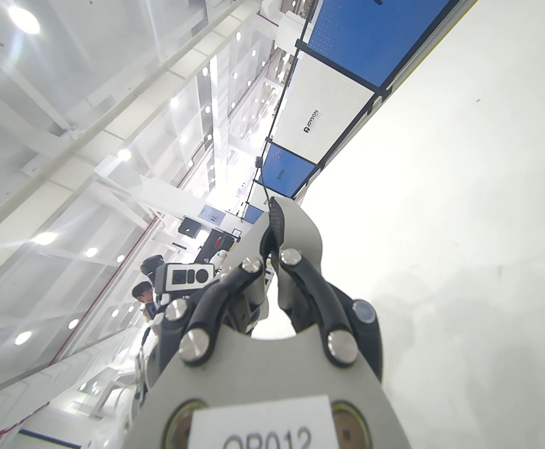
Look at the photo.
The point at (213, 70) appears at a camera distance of 7.4 m.
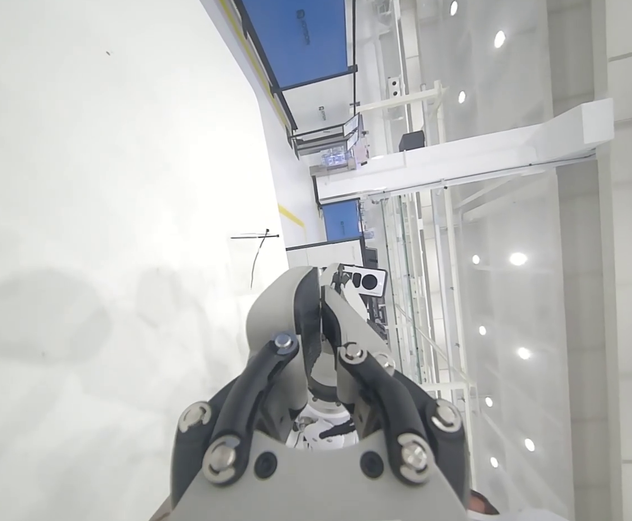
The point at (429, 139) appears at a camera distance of 4.0 m.
